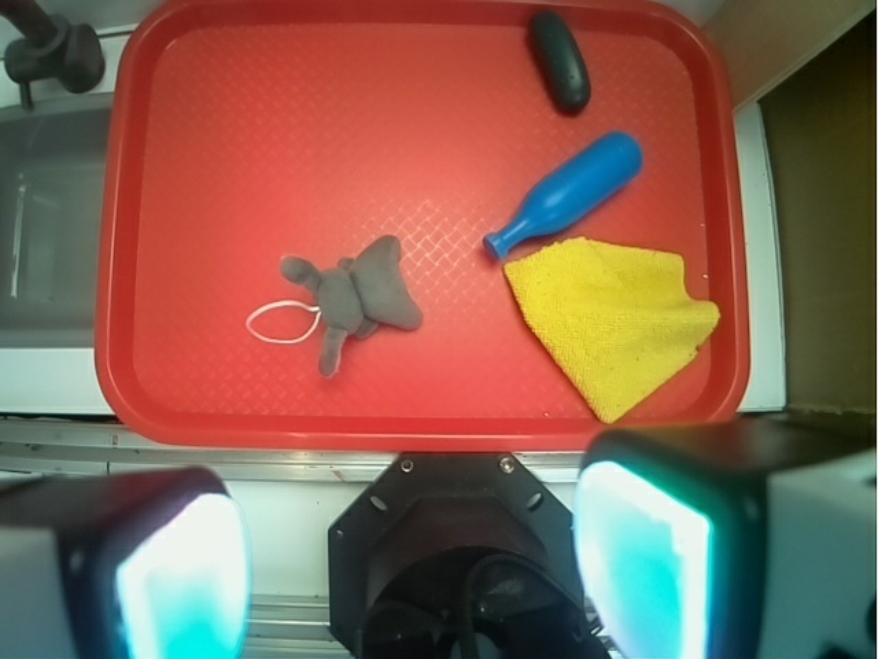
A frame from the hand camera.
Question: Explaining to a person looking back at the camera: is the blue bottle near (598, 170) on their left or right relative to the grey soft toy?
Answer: left

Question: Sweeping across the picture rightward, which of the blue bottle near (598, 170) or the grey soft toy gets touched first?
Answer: the grey soft toy

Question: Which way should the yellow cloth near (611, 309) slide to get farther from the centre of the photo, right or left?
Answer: right

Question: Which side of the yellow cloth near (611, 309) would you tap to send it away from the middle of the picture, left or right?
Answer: left

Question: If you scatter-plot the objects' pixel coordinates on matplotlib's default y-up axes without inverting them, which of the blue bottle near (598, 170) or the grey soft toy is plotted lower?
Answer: the blue bottle

